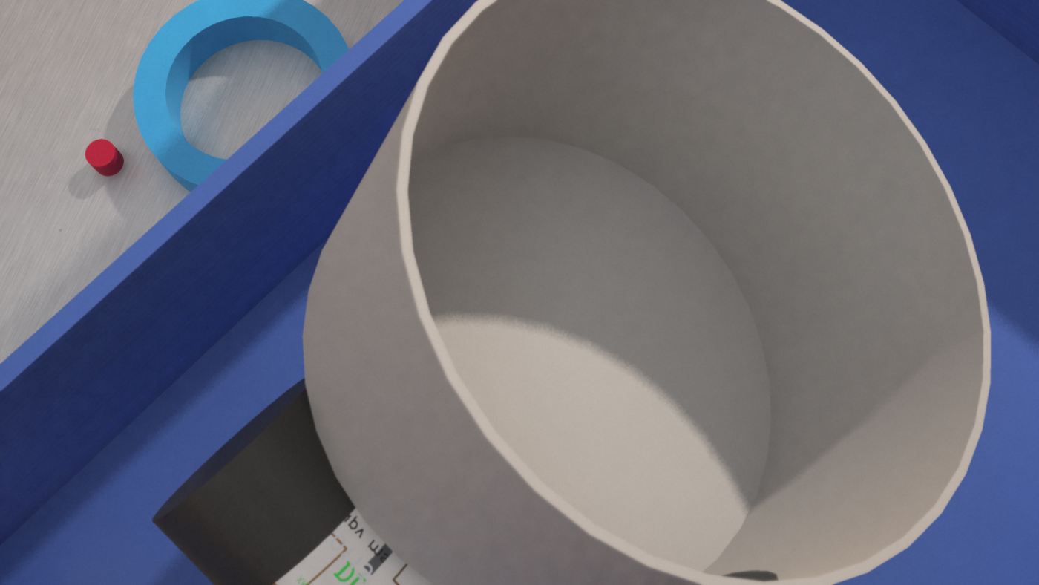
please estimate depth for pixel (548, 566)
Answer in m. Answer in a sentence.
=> Pixel (548, 566) appears at a camera distance of 0.311 m.
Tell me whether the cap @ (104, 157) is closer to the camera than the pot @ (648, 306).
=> No.
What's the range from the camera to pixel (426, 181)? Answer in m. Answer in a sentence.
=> The distance from the camera to pixel (426, 181) comes out to 0.428 m.
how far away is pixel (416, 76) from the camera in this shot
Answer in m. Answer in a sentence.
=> In this image, the depth of pixel (416, 76) is roughly 0.489 m.
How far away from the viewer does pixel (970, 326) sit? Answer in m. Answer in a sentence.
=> The range from the camera to pixel (970, 326) is 0.365 m.
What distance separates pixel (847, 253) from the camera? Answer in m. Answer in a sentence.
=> The camera sees pixel (847, 253) at a depth of 0.418 m.
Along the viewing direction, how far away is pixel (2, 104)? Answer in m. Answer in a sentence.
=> The estimated depth of pixel (2, 104) from the camera is 0.569 m.
